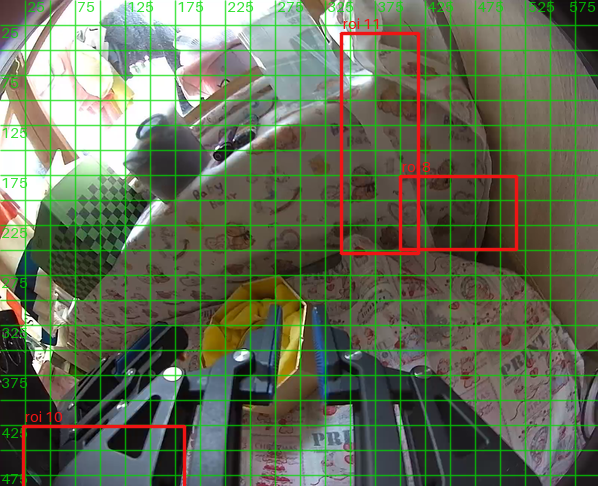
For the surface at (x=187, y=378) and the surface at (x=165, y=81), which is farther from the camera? surface at (x=165, y=81)
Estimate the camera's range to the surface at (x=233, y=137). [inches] 7.6
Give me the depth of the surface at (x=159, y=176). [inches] 7.5
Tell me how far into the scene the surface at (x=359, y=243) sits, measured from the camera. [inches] 7.9
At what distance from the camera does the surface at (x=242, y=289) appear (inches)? 9.0
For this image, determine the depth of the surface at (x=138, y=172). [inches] 7.2
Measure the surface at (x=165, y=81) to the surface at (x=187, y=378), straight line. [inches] 30.3
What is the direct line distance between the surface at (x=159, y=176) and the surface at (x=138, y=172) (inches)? 1.0
